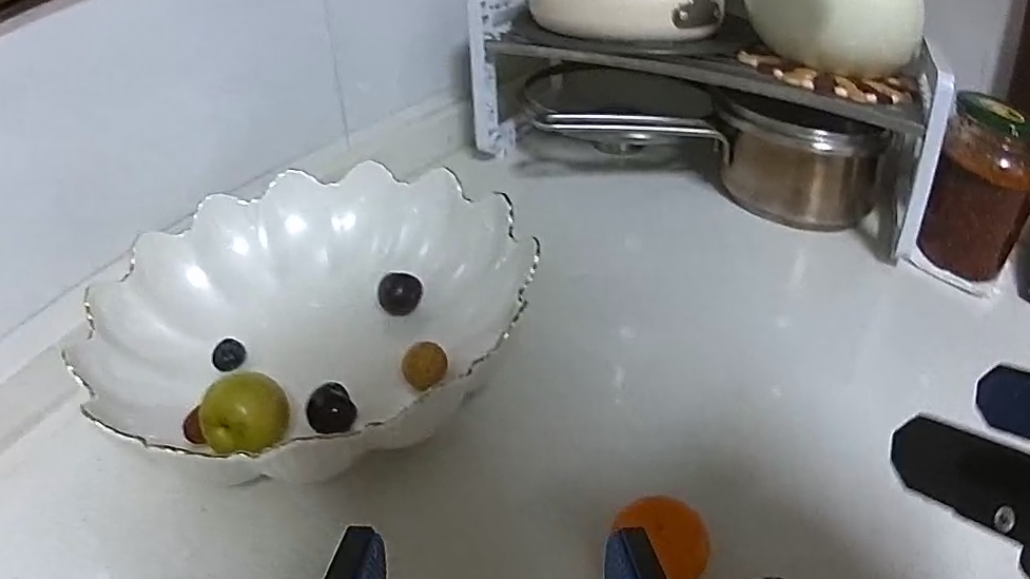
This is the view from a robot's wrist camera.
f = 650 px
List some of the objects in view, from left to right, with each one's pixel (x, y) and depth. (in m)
- green apple: [241, 411]; 0.306 m
- dark blueberry: [330, 409]; 0.334 m
- dark blueberry: [400, 293]; 0.409 m
- white scalloped bowl: [405, 295]; 0.410 m
- stainless steel pot: [793, 166]; 0.460 m

